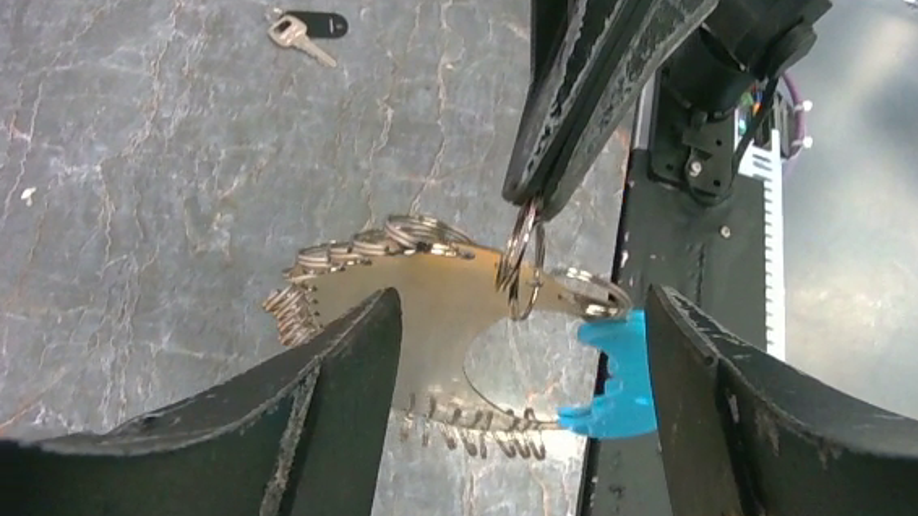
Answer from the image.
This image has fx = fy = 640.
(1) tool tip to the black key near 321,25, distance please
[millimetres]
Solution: 387 millimetres
